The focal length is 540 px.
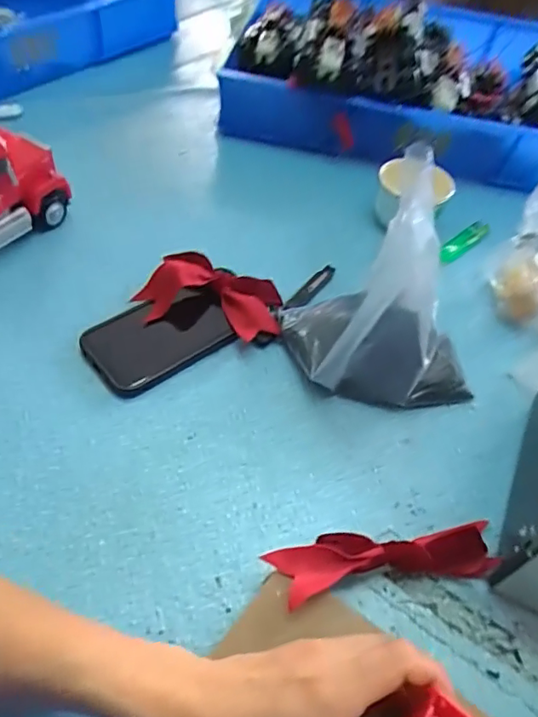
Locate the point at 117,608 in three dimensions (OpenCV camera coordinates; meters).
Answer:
(-0.095, 0.158, 0.338)

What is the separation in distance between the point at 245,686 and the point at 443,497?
8.44 inches

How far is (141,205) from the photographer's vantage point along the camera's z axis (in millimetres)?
623

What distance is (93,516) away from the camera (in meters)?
0.37

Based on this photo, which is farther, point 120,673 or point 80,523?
point 80,523

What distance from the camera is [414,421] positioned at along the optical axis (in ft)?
1.47

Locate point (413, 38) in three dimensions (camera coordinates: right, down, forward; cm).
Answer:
(17.3, -38.3, 64.1)

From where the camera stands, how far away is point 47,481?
387mm

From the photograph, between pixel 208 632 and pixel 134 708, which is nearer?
pixel 134 708

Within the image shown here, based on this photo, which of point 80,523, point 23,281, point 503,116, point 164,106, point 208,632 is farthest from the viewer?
point 164,106

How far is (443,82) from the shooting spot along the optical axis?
0.65 metres

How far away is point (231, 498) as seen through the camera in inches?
15.39

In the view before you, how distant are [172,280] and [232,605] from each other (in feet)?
0.90

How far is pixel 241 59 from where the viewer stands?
0.69 meters

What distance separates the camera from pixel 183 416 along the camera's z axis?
427mm

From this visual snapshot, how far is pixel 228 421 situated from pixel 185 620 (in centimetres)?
14.9

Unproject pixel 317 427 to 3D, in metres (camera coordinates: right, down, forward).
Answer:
(0.040, 0.057, 0.438)

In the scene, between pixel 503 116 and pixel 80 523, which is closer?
pixel 80 523

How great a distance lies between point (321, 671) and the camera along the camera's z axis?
0.825ft

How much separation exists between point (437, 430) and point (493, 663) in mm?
171

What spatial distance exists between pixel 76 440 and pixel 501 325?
0.41 meters

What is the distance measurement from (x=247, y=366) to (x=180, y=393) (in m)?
0.06

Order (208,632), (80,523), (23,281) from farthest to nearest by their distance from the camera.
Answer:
(23,281), (80,523), (208,632)
